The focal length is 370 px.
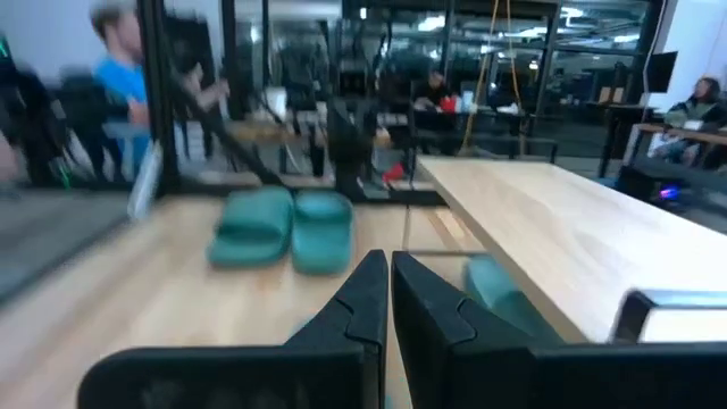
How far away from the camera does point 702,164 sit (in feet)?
9.583

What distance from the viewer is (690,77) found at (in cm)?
329.0

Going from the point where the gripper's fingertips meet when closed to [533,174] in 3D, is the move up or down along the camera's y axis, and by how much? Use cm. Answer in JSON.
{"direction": "up", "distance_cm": 5.2}

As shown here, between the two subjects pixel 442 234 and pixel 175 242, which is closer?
pixel 175 242

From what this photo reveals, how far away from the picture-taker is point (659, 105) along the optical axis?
11.063 feet

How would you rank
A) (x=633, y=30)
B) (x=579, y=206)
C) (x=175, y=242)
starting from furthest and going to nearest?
(x=633, y=30) → (x=175, y=242) → (x=579, y=206)

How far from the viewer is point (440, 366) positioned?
0.220 feet

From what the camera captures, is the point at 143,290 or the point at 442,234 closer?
the point at 143,290

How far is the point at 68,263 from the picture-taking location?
47.1 cm

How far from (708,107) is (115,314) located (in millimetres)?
4046

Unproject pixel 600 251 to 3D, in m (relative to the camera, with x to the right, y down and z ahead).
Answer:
(0.155, 0.032, 0.239)

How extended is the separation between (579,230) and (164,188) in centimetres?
71.3

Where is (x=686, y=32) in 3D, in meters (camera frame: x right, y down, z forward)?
(2.966, -1.543, 3.346)

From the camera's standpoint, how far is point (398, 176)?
2.630ft

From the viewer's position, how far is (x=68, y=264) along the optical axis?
47.1 centimetres

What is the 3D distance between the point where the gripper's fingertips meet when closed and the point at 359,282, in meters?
0.029

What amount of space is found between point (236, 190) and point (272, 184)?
7.9cm

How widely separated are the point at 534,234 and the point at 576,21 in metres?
4.701

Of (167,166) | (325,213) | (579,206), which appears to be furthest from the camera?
(167,166)

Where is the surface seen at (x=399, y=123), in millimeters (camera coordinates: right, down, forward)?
(61, -128, 604)

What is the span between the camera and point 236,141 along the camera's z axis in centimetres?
71.7

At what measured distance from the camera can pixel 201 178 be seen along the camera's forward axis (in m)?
0.789

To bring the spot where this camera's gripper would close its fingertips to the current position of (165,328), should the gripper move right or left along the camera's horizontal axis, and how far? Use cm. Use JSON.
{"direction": "left", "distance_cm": 20.4}

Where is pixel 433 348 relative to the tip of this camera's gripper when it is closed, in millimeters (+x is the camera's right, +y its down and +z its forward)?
(3, 9, -39)

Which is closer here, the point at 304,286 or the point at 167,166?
the point at 304,286

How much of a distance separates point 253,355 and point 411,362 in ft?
0.192

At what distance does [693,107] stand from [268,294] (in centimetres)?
392.6
